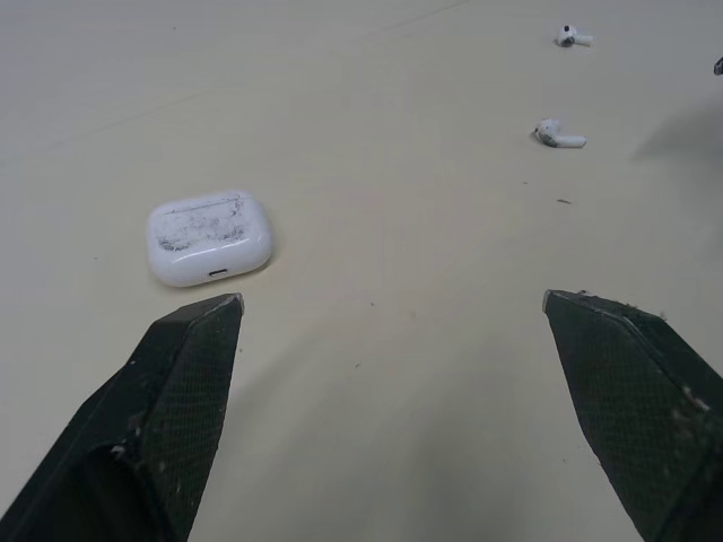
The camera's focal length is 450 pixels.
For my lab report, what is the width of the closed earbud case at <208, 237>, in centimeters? 5.3 cm wide.
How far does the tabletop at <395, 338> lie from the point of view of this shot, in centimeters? Close to 18.6 cm.
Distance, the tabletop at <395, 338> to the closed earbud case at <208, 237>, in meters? Just about 0.091 m.
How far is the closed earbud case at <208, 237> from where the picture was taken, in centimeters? Approximately 19.1 cm.
